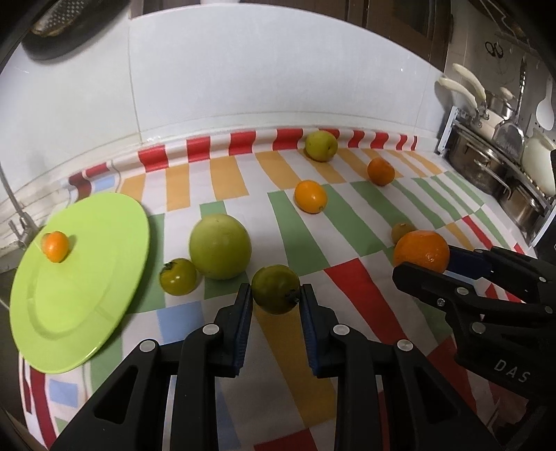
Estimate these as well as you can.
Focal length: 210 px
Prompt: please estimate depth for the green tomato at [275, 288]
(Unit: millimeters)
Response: The green tomato at [275, 288] sits about 109mm away.

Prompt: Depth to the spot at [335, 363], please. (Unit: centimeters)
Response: Maybe 6.6cm.

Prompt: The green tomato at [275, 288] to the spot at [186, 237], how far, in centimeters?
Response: Straight line: 12.1cm.

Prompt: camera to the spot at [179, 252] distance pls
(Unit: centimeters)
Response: It's 17.9cm away.

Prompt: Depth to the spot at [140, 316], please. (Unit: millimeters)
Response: Maybe 132mm.

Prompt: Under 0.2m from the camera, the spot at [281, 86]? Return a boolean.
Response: false

